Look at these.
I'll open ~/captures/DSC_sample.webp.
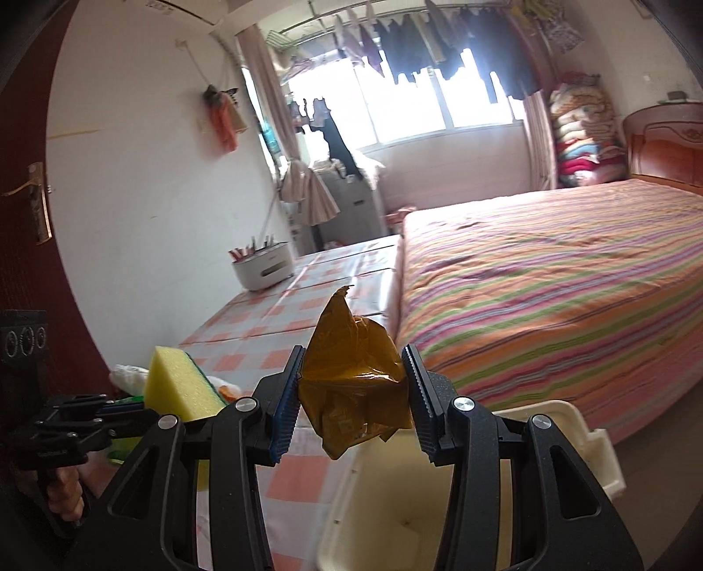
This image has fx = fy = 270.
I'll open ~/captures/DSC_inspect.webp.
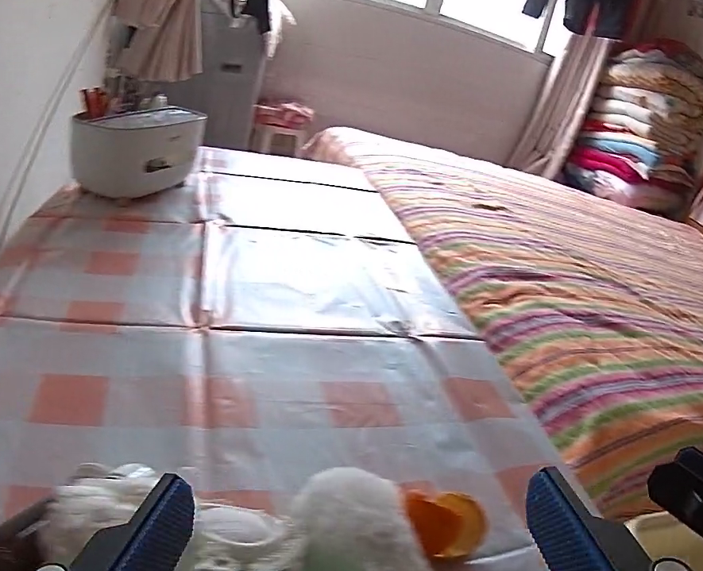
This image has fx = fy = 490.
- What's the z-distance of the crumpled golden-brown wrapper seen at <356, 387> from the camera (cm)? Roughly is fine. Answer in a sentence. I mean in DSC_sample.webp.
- It's 10cm away.
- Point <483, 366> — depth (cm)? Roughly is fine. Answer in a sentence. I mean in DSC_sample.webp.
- I'd estimate 30cm.
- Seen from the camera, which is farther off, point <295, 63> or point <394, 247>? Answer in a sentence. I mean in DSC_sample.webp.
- I'd go with point <295, 63>.
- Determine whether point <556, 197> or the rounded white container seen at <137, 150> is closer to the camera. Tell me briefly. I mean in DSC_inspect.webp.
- The rounded white container seen at <137, 150>, I think.
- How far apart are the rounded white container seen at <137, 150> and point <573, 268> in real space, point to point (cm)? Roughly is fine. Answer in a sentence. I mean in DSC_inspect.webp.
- It comes to 74cm.
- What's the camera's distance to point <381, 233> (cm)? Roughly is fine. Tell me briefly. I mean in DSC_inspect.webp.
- Maybe 75cm.
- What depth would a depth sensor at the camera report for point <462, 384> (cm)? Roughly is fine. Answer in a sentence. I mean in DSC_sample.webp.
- That's 31cm.
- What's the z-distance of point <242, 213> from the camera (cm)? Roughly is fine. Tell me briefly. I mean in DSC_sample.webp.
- Estimated at 134cm.
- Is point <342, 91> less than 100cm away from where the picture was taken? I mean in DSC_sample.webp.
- nope
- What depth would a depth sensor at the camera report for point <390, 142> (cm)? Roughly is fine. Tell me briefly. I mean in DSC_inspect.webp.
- About 152cm.
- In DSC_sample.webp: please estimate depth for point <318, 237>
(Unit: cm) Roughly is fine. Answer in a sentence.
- That's 235cm.
